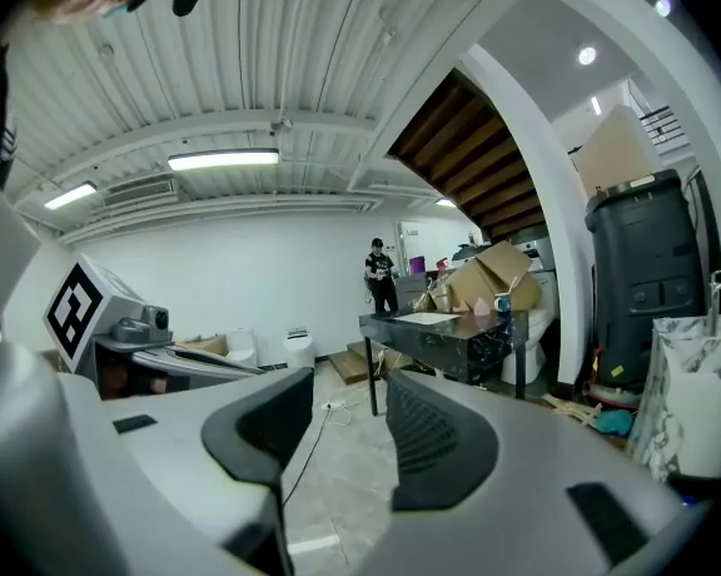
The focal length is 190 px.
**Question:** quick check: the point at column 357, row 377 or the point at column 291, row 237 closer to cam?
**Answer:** the point at column 357, row 377

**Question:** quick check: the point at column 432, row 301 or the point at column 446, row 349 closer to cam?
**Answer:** the point at column 446, row 349

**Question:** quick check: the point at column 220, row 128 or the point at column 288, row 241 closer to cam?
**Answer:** the point at column 220, row 128

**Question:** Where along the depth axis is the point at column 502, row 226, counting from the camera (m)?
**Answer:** 2.61 meters

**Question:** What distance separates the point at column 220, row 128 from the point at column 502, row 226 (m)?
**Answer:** 3.96 meters

